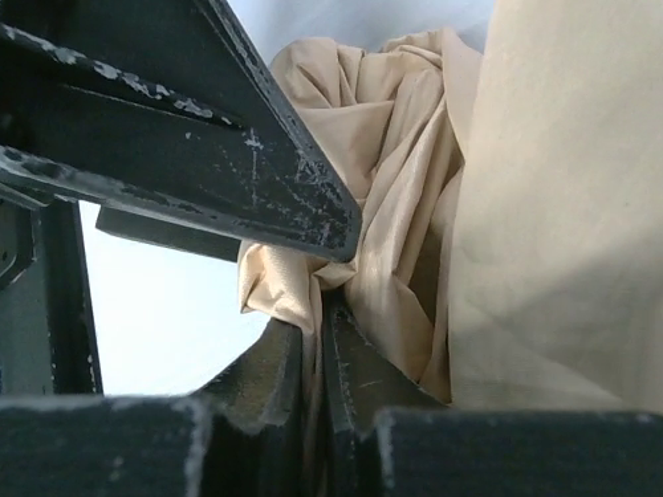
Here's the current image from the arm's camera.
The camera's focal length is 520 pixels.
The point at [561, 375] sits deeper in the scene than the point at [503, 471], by 9.3 centimeters.
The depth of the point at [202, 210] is 11.6 centimeters.
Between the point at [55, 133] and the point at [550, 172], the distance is 12.1 centimeters.
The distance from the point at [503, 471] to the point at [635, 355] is 10.4 centimeters.
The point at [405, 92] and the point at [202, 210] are 8.6 centimeters apart.
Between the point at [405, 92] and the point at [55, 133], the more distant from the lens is the point at [405, 92].
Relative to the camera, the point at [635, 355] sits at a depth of 12.2 centimeters.
